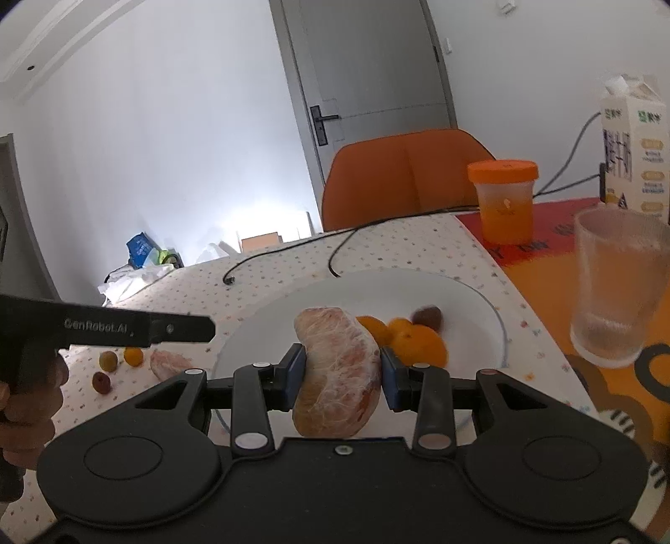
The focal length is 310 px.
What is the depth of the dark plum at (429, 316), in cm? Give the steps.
True size ≈ 2.3 cm
Edge pixels: (414, 311), (442, 321)
Size in the image = √((442 − 414)² + (321 − 311)²) = 30 px
Distance from the camera = focal length × true size ÷ size in the image = 310 × 2.3 ÷ 30 = 23.8 cm
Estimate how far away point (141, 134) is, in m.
1.54
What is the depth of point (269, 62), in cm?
141.3
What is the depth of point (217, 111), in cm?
152.3
